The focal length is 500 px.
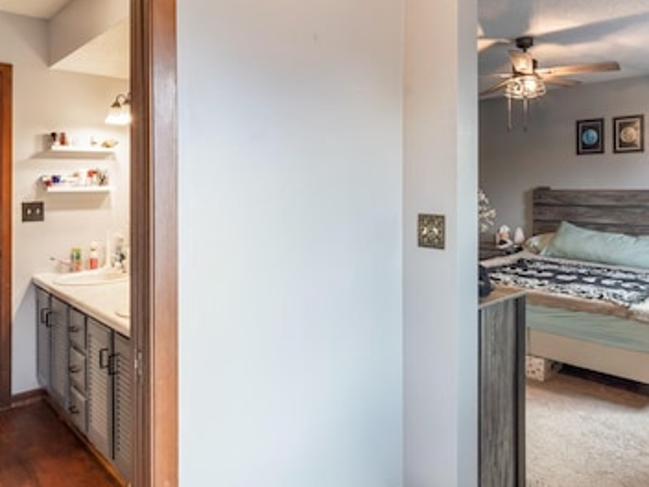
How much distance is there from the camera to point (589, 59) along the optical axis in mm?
3894

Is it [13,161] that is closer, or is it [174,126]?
[174,126]

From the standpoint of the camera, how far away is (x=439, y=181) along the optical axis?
1582 mm

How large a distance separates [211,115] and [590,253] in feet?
13.1

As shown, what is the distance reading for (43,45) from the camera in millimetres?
3334

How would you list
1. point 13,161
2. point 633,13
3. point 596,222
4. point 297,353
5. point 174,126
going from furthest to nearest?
1. point 596,222
2. point 13,161
3. point 633,13
4. point 297,353
5. point 174,126

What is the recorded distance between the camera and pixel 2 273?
333 centimetres

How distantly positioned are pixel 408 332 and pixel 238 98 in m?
0.94

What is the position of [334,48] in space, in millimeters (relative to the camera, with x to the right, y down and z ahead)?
(37, -591, 1488)

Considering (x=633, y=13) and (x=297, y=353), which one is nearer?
(x=297, y=353)

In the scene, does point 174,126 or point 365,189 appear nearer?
point 174,126

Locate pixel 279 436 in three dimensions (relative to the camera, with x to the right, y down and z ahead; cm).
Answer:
(-11, 52, 145)

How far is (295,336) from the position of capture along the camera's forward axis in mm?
1466

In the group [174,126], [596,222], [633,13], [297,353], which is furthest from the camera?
[596,222]

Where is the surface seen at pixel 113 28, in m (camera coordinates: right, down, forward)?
(-0.98, -1.03, 2.49)

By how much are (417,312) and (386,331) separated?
0.12m

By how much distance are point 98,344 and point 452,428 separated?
168cm

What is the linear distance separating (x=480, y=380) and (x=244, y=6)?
1.42 m

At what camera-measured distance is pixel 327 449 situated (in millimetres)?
1562

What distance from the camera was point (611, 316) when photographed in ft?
9.58

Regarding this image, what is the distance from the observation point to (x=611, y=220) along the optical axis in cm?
460

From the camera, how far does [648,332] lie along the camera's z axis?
2.75m

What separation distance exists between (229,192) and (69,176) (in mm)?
2629
